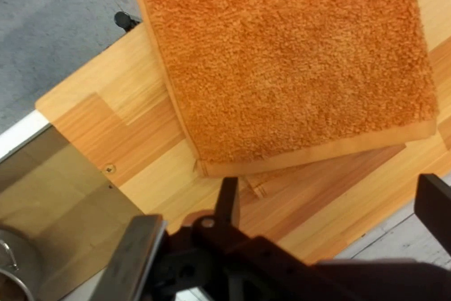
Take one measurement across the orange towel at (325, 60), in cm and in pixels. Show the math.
Real size ≈ 17.3 cm
Edge pixels: (168, 86), (425, 44)
Size in the image = sqrt((425 - 168)^2 + (86 - 44)^2) = 260 px
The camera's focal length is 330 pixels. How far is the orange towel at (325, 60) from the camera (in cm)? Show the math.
Depth = focal length * real size / size in the image = 330 * 17.3 / 260 = 22.0 cm
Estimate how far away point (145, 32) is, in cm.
21.2
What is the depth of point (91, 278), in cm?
36.2
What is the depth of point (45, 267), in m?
0.342
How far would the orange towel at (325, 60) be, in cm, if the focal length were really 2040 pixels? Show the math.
Depth = focal length * real size / size in the image = 2040 * 17.3 / 260 = 135.7 cm
